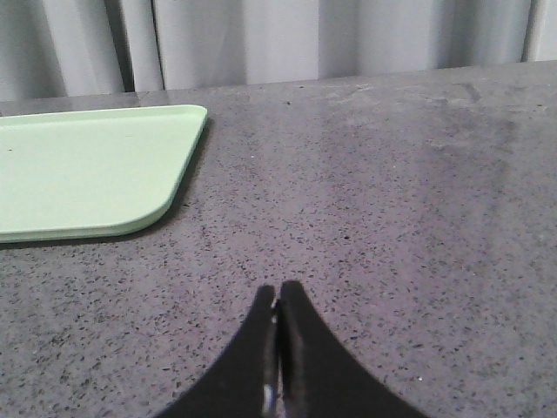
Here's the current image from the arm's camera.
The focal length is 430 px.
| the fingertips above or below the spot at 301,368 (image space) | above |
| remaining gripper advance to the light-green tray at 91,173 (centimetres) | 26.3 |
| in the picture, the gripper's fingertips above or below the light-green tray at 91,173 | below |
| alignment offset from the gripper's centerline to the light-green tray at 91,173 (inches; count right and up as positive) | [-6.6, -1.6] |
